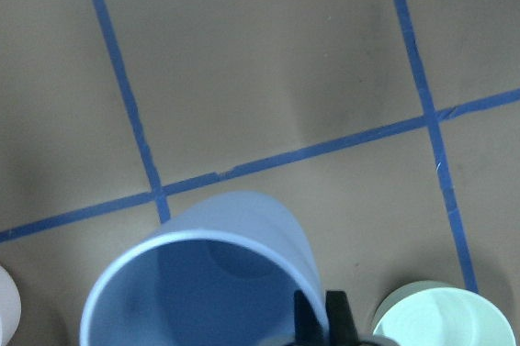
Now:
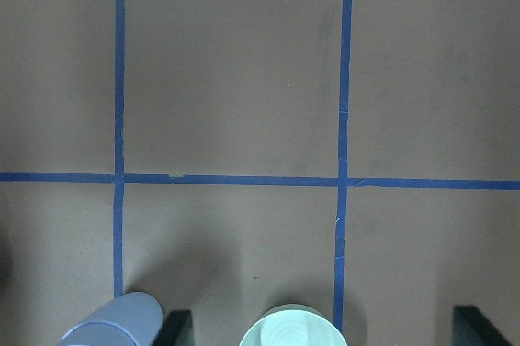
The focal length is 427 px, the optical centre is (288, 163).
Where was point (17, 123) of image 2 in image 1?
[20, 163]
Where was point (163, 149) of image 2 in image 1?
[201, 142]
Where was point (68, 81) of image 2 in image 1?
[62, 94]
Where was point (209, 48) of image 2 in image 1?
[218, 1]
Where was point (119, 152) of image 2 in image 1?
[150, 162]
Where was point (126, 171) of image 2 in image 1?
[163, 182]
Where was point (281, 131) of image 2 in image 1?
[337, 78]
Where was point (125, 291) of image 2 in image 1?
hidden
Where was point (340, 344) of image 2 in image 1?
[487, 316]
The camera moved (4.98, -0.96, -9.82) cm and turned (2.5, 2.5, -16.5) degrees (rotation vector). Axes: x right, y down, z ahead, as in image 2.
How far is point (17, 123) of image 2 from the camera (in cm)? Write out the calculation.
Match in image 1: (20, 163)
Lens distortion: small
Corrected for the turn = (20, 163) rotated by (-2.5, -2.5, 16.5) degrees = (3, 101)
Disparity in y = 101 - 123 = -22 px
Pixels from centre = 101 - 163 = -62 px
Depth = (focal length × move down - pixels from centre × move ahead) / disparity = (427 × (-0.96) - (-62) × (-9.82)) / (-22) = (-409.92 - 608.84) / (-22) = -1018.76 / (-22) = 46.3 cm
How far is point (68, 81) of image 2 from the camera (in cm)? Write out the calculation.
Match in image 1: (62, 94)
Lens distortion: small
Corrected for the turn = (62, 94) rotated by (-2.5, -2.5, 16.5) degrees = (67, 47)
Disparity in y = 47 - 81 = -34 px
Pixels from centre = 47 - 163 = -116 px
Depth = (focal length × move down - pixels from centre × move ahead) / disparity = (427 × (-0.96) - (-116) × (-9.82)) / (-34) = (-409.92 - 1139.12) / (-34) = -1549.04 / (-34) = 45.6 cm
